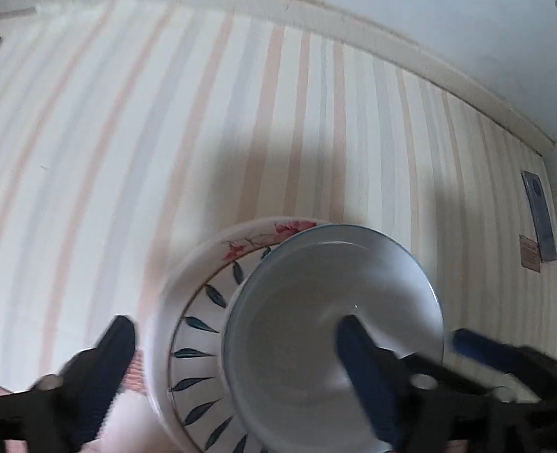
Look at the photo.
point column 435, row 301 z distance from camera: 146 mm
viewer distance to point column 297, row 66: 328 mm
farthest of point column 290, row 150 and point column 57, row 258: Point column 290, row 150
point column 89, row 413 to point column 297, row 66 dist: 365 mm
